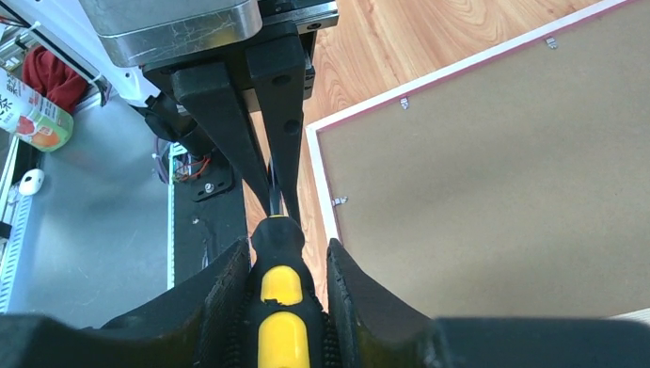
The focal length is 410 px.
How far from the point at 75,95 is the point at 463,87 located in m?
0.793

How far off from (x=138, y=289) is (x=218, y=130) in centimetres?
46.5

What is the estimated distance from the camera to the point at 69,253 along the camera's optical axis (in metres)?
0.644

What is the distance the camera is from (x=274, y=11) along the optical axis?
0.519ft

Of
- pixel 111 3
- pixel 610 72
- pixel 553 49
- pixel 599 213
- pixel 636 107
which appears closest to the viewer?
pixel 111 3

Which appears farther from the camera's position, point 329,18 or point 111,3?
point 329,18

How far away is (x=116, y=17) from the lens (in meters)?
0.103

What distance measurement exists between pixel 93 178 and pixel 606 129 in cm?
76.5

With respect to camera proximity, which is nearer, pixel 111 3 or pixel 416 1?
pixel 111 3

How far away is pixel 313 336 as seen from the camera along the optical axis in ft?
0.329

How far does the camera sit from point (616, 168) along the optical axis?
1.296 feet

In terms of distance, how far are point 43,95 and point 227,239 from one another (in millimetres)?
640

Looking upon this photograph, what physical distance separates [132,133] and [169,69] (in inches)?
25.57

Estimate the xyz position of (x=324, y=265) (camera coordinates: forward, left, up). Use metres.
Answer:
(0.465, 0.002, -0.094)

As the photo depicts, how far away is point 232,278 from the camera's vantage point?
10.7 centimetres

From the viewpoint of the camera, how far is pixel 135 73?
47.6 centimetres

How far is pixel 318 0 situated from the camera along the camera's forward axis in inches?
6.50

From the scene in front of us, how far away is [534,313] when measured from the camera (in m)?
0.360

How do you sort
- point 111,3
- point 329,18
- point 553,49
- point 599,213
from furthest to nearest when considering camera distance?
point 553,49 > point 599,213 > point 329,18 > point 111,3

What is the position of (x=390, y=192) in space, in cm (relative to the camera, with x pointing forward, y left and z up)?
(46.9, -7.5, -1.0)

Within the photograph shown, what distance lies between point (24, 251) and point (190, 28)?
31.02 inches

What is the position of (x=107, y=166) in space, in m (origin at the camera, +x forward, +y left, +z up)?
(0.714, 0.395, 0.032)

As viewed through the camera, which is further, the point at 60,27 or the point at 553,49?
the point at 553,49
